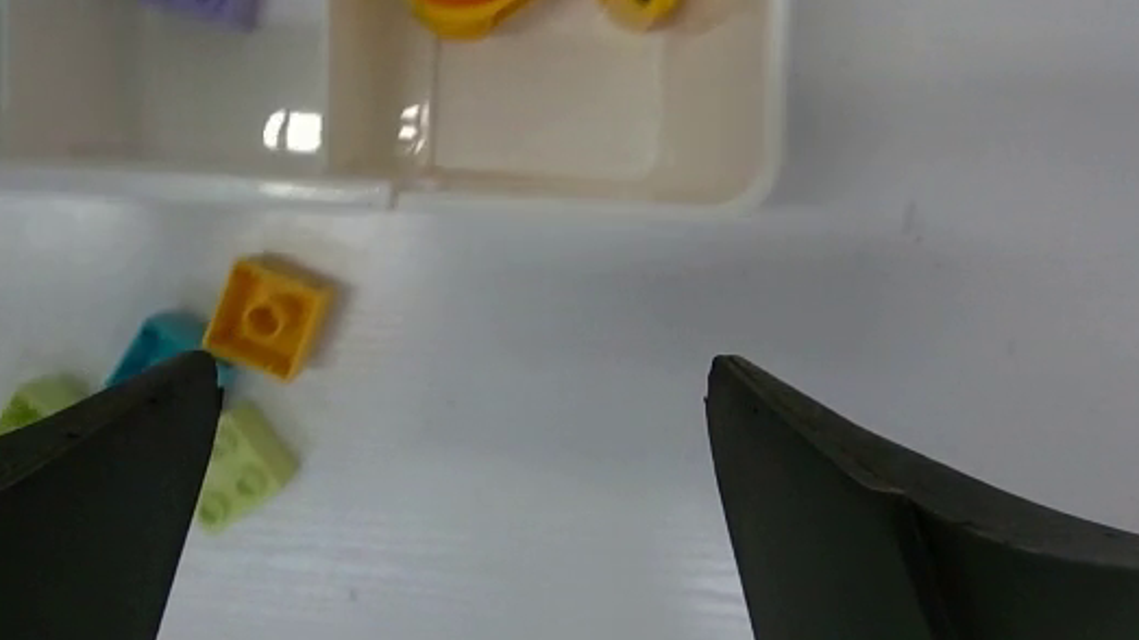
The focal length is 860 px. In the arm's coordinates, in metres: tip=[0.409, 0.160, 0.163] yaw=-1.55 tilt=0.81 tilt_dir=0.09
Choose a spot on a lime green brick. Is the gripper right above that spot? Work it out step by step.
Lime green brick: at (33, 399)
Where the gripper would land: (508, 295)
Offset right in the picture ≈ -0.158 m
Offset up in the picture ≈ -0.035 m
Picture right, in the arm's axes = (cos(yaw), sin(yaw)) = (cos(-1.55), sin(-1.55)) = (0.021, -1.000)
Picture up, in the arm's axes = (-sin(yaw), cos(yaw)) = (1.000, 0.021)
Move = offset right × picture right + offset up × picture up = -0.158 × (0.021, -1.000) + (-0.035) × (1.000, 0.021) = (-0.038, 0.157) m
Goal = tip + move = (0.409, 0.160) + (-0.038, 0.157) = (0.371, 0.317) m
Length of the move = √((-0.038)² + 0.157²) = 0.162 m
Lined up (within 0.02 m)? 0.162 ≥ 0.02, so no
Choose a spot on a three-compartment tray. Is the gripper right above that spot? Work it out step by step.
Three-compartment tray: at (44, 83)
Where the gripper would land: (508, 295)
Offset right in the picture ≈ -0.139 m
Offset up in the picture ≈ 0.067 m
Picture right, in the arm's axes = (cos(yaw), sin(yaw)) = (cos(-1.55), sin(-1.55)) = (0.021, -1.000)
Picture up, in the arm's axes = (-sin(yaw), cos(yaw)) = (1.000, 0.021)
Move = offset right × picture right + offset up × picture up = -0.139 × (0.021, -1.000) + 0.067 × (1.000, 0.021) = (0.064, 0.140) m
Goal = tip + move = (0.409, 0.160) + (0.064, 0.140) = (0.473, 0.300) m
Length of the move = √(0.064² + 0.140²) = 0.154 m
Lined up (within 0.02 m)? 0.154 ≥ 0.02, so no
